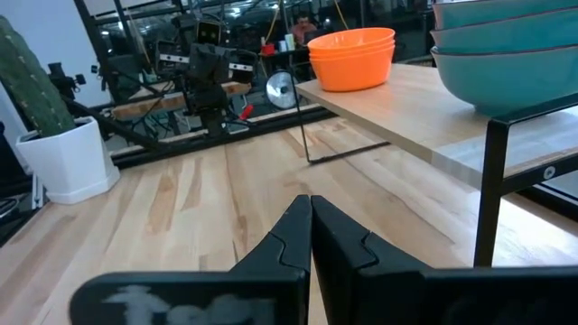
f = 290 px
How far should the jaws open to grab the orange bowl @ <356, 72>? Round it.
It's about 5 centimetres across.
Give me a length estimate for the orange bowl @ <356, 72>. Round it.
Roughly 10 centimetres.
